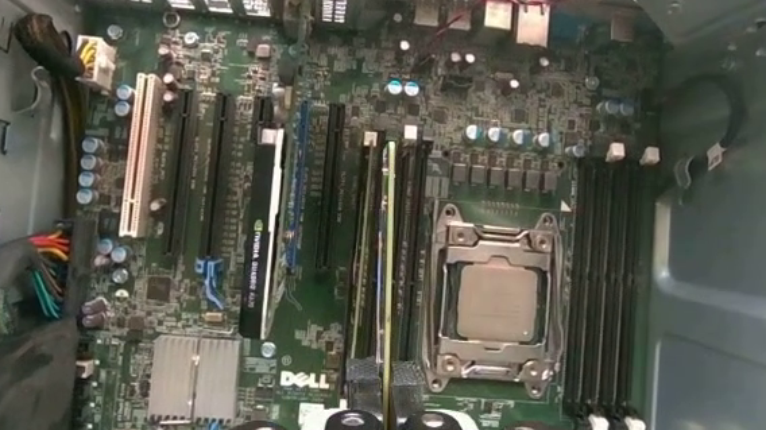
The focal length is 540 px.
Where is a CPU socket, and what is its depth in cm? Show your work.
Pixel: (492, 314)
Edge pixels: (489, 378), (499, 228)
Span in the image = √((499 - 489)² + (378 - 228)²) = 150 px
Actual span ≈ 8.2 cm
Depth = focal length × actual span / span in the image = 540 × 8.2 / 150 = 29.5 cm
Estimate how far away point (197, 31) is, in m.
0.296
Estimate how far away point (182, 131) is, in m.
0.283
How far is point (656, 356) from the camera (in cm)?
29.4
